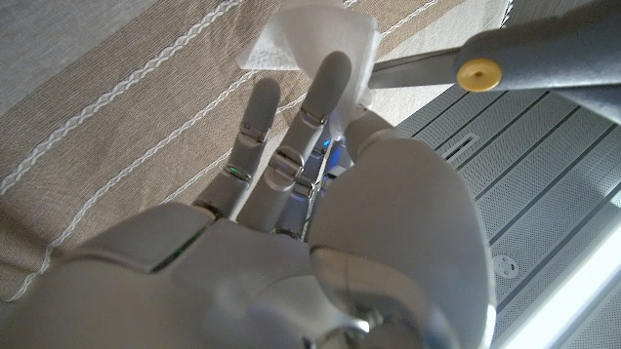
pixel [103, 146] camera range ... 0.41 m
depth reading for pixel [555, 187] ... 1.17 m
pixel [451, 119] distance to camera ... 1.60 m
depth to pixel [103, 50] ... 0.34 m
camera-to-pixel [69, 248] distance ... 0.47 m
